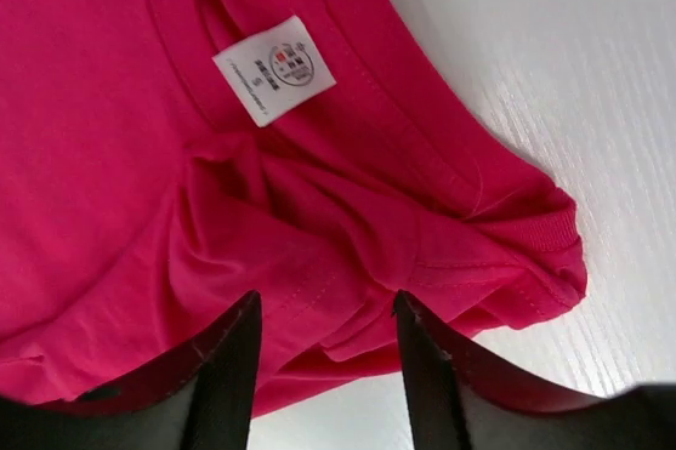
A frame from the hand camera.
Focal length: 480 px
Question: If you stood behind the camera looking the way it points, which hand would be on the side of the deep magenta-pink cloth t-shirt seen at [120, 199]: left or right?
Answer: left

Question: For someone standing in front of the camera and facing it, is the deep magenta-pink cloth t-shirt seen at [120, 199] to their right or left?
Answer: right

